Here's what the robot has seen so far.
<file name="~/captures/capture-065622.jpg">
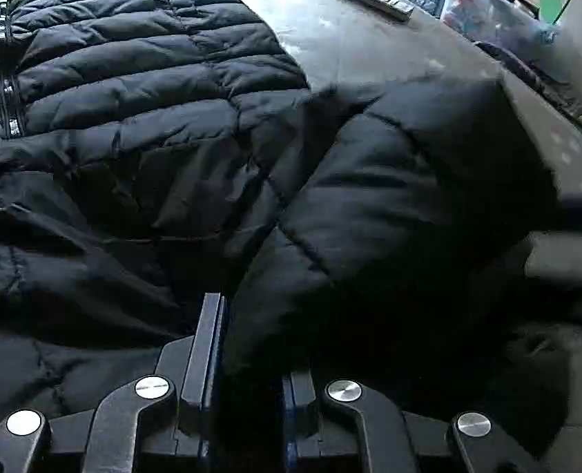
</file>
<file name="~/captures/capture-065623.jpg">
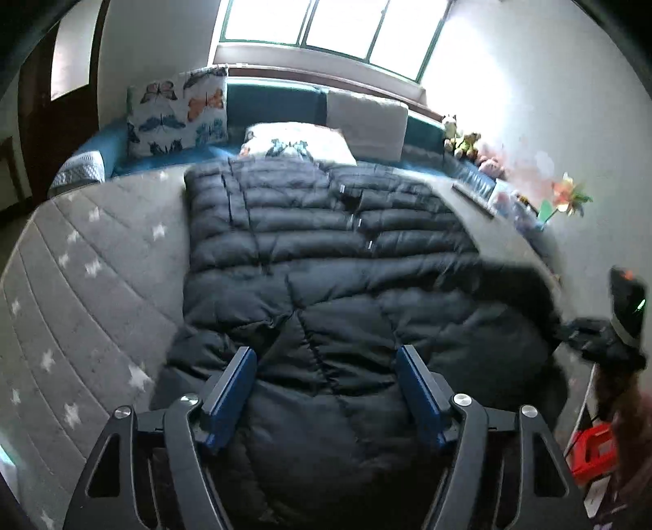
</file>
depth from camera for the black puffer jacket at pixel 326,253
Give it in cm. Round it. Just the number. 25
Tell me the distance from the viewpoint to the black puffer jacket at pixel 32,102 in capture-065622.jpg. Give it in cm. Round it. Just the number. 18
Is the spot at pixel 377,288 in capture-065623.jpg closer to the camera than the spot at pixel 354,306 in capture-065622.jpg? no
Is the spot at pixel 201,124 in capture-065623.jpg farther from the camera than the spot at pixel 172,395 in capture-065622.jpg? yes
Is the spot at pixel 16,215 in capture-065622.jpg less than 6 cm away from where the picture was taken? no
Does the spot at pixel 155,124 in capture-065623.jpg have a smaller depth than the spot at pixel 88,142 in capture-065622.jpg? no
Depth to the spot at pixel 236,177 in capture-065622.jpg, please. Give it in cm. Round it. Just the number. 19
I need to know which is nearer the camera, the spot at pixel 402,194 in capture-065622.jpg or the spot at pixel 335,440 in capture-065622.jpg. spot at pixel 335,440 in capture-065622.jpg
